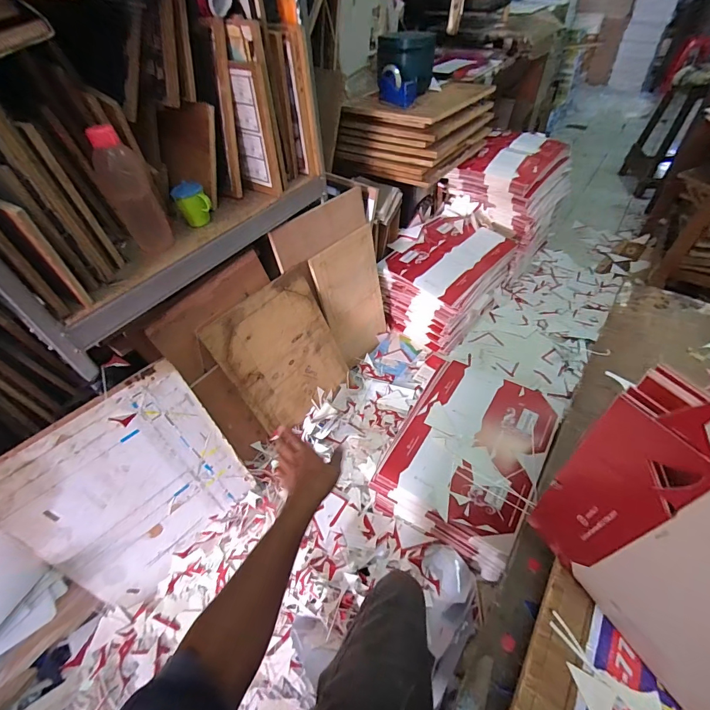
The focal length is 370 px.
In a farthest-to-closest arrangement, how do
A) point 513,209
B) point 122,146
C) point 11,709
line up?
point 513,209 > point 11,709 > point 122,146

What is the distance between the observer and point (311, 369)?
53.25 inches

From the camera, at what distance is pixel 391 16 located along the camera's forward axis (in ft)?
5.285

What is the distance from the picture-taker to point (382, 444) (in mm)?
1336

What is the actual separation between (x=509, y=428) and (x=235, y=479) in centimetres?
87.2

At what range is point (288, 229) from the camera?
3.899 feet

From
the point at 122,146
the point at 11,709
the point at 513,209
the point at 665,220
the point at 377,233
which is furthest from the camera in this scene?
the point at 665,220

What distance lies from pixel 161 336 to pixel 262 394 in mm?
364

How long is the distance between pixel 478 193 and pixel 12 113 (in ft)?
5.386

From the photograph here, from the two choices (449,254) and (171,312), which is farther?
(449,254)

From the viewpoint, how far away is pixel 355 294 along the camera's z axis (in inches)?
57.89

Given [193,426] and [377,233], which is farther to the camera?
[377,233]

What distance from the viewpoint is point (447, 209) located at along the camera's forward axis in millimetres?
1864

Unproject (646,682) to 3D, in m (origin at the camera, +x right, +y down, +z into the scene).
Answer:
(0.275, 0.308, 0.347)

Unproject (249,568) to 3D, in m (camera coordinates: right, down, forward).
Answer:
(-0.131, 0.263, 0.454)

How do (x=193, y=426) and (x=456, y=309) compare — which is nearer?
(x=193, y=426)

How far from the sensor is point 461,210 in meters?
1.827

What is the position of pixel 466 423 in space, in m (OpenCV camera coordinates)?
(0.355, 0.218, 1.177)

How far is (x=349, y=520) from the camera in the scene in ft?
3.795

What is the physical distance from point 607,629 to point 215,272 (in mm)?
1104

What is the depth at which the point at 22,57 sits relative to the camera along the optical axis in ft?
2.226

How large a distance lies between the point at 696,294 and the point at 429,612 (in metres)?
1.798

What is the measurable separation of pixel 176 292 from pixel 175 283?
3.3cm
